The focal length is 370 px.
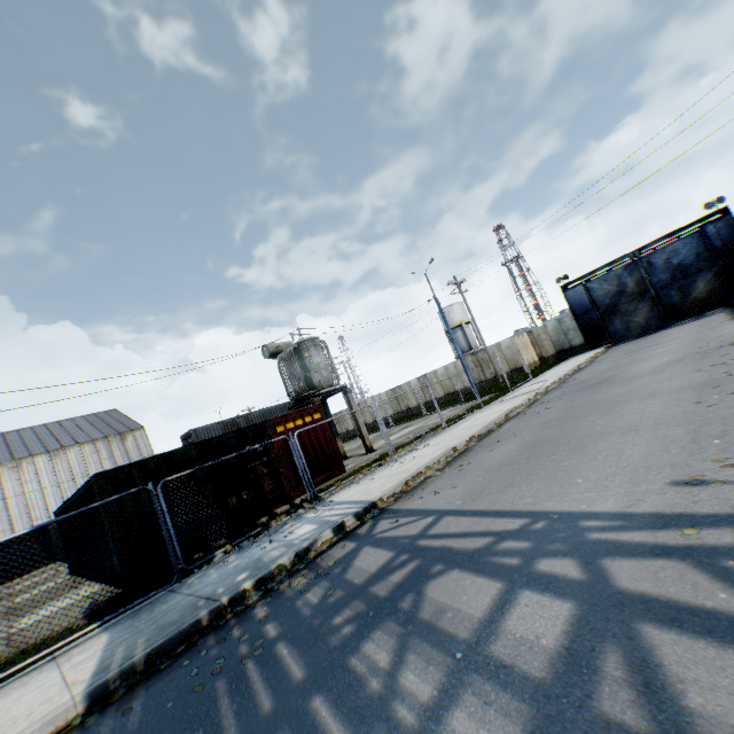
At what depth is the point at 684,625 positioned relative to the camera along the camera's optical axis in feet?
8.02

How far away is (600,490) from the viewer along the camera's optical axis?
4902 mm

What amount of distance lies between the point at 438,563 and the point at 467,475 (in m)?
3.81

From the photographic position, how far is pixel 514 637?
2.93m

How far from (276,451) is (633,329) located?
29689 mm

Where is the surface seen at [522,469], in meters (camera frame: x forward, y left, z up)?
(7.07, -2.99, -1.98)

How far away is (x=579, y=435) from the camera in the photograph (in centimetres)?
787

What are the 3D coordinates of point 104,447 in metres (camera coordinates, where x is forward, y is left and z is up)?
(46.25, 33.03, -10.19)

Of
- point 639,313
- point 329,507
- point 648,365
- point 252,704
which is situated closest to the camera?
point 252,704

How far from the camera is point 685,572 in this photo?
2.90 meters

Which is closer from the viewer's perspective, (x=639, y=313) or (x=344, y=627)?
(x=344, y=627)

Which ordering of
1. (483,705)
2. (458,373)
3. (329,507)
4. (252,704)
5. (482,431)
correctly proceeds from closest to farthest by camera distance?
(483,705) < (252,704) < (329,507) < (482,431) < (458,373)

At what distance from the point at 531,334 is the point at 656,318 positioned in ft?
30.1

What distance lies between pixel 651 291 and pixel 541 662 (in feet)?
110

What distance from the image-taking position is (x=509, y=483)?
6.57 meters

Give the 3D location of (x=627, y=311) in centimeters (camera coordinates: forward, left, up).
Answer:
(2909, -2068, 441)

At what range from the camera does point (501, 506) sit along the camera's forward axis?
568 centimetres

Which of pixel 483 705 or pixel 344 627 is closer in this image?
pixel 483 705

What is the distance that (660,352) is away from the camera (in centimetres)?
1539

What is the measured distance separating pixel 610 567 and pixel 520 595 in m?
0.84

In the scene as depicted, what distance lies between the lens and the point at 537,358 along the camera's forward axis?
34094mm

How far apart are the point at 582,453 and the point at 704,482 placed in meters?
2.57

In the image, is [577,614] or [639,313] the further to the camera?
[639,313]
